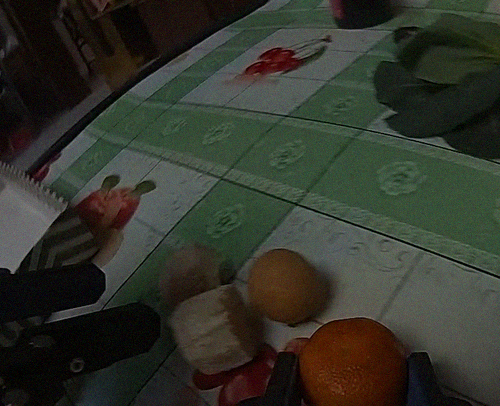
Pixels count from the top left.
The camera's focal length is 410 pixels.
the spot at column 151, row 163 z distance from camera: 288 millimetres
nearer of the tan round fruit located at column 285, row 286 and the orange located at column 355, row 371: the orange
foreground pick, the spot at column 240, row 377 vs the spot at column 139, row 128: the spot at column 240, row 377
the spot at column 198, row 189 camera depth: 240 millimetres
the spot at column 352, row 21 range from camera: 338 millimetres
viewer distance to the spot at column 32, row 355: 98 millimetres
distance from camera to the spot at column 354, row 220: 173 millimetres
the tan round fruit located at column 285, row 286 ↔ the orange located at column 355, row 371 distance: 43 millimetres
